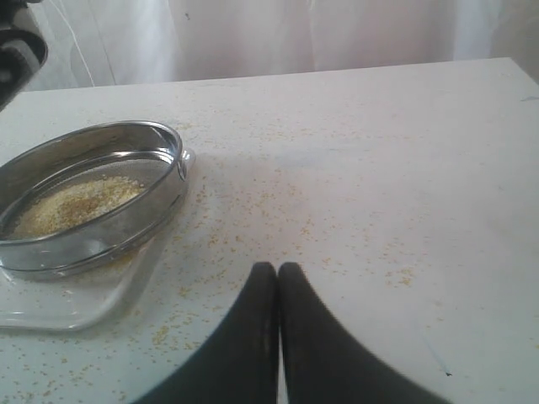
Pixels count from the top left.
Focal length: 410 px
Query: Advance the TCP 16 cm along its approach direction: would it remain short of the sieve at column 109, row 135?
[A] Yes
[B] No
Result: [A]
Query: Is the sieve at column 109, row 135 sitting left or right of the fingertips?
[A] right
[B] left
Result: [B]
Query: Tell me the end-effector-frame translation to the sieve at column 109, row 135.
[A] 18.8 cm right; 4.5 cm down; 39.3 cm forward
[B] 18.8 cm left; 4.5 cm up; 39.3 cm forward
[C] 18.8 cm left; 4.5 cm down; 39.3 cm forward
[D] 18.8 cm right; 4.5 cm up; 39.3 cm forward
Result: [C]
